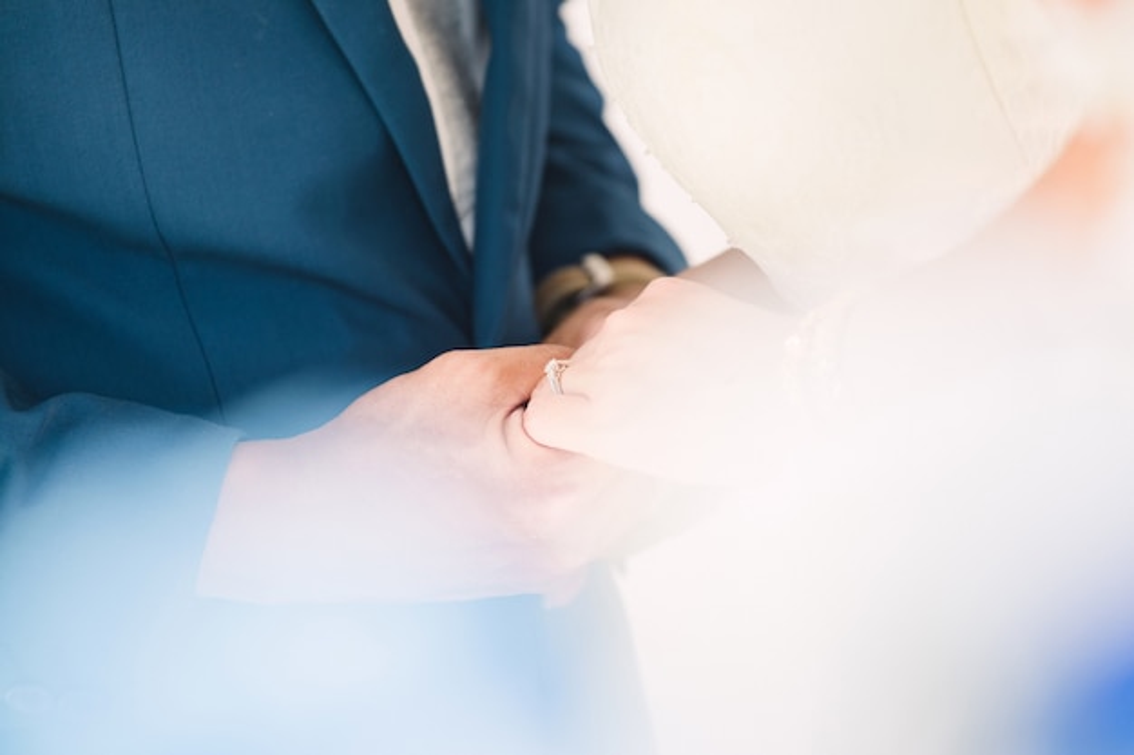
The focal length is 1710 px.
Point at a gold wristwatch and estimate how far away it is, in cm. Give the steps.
Location: (587, 285)
Edge pixels: (537, 305), (647, 261)
Span in pixels = sqrt((647 - 537)^2 + (305 - 261)^2) = 118 px
Physical span ≈ 6.0 cm
Distance from the camera = focal length * physical span / span in pixels = 1710 * 6.0 / 118 = 86.9 cm
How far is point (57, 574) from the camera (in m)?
0.647
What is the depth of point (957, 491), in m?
0.668
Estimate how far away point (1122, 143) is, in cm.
56.0
